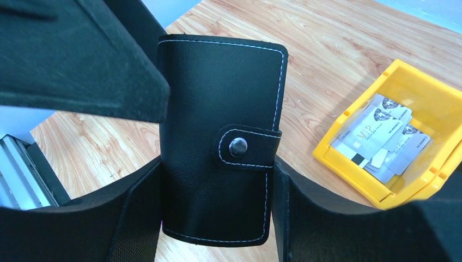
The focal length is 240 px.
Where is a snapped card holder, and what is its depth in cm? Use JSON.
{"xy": [218, 82], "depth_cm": 11.3}
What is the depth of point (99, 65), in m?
0.062
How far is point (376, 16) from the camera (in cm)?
48.3
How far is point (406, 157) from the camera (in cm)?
34.4
